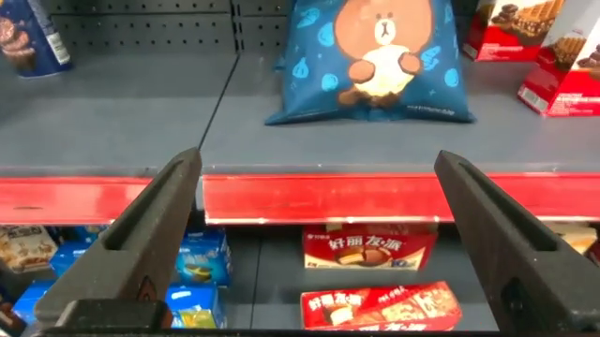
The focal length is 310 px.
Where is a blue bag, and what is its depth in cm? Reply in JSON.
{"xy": [373, 66], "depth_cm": 27.8}
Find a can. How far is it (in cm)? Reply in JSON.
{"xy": [34, 51], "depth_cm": 38.5}
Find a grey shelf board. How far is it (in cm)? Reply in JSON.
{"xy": [517, 141], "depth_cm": 28.4}
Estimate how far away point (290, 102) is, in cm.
29.6
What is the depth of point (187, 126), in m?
0.309
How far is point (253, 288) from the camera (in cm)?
62.0
